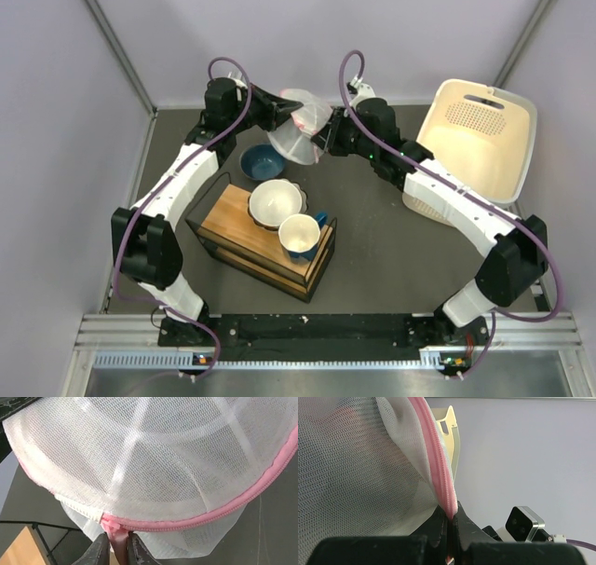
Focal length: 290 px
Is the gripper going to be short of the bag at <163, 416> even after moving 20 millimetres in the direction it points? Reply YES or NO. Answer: YES
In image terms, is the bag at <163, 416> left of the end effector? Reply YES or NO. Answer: NO
